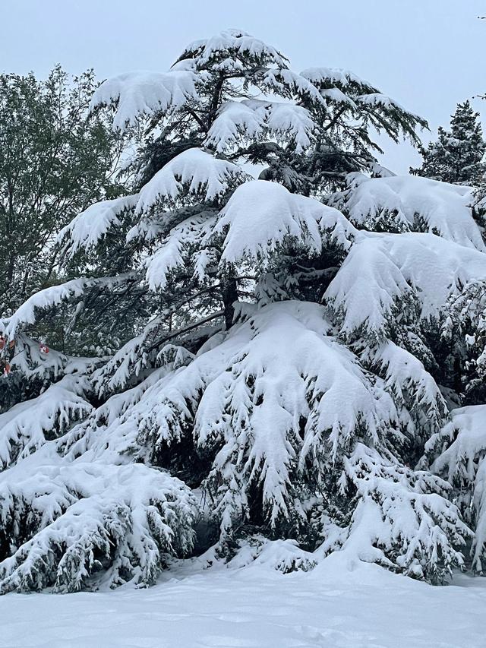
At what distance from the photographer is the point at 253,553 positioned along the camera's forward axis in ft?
19.4

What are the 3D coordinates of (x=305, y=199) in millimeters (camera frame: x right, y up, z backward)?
(725, 1442, -7418)

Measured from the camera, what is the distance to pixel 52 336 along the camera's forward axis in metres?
14.9

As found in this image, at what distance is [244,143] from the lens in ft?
29.2

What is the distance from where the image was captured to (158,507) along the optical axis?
5.64 metres

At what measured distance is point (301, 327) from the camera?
23.2ft

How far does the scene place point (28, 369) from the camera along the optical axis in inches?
368

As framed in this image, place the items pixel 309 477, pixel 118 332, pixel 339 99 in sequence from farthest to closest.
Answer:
pixel 118 332, pixel 339 99, pixel 309 477

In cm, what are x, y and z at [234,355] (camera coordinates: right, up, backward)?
(-10, -35, -713)

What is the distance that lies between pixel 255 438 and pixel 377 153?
21.7ft

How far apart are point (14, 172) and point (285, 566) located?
12.9 metres

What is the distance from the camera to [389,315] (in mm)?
6598

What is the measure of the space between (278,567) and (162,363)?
12.3 feet

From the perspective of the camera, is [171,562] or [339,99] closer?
[171,562]

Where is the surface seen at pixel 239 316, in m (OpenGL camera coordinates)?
(-0.04, 0.10, -8.29)

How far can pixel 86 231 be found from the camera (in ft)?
27.7

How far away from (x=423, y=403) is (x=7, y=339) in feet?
17.5

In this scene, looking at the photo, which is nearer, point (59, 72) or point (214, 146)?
point (214, 146)

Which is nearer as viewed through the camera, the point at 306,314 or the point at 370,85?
the point at 306,314

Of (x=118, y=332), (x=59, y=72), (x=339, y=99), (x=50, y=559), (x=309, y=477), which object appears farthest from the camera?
(x=59, y=72)

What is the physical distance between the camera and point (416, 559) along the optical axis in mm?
5055

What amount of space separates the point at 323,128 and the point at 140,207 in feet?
12.5

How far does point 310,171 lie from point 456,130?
35.2 ft
